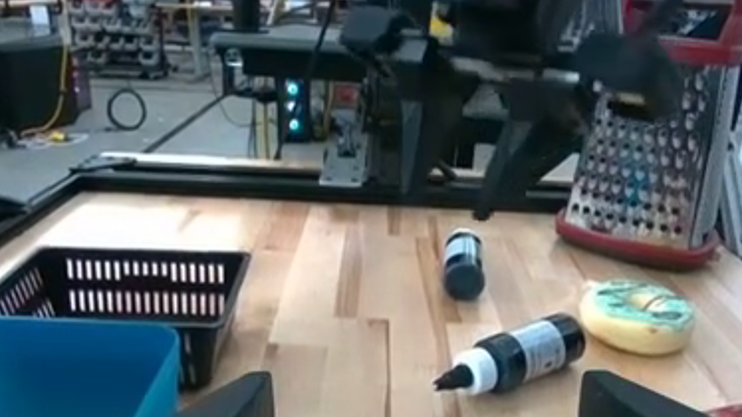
[request] With the bottle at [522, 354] as the goal, is the required motion of the black basket at [118, 284] to the left or to the right in the image?
[reply] Right
[request] Compared to the black basket at [118, 284], which way vertically is the bottle in the image, down or up?
[reply] Down
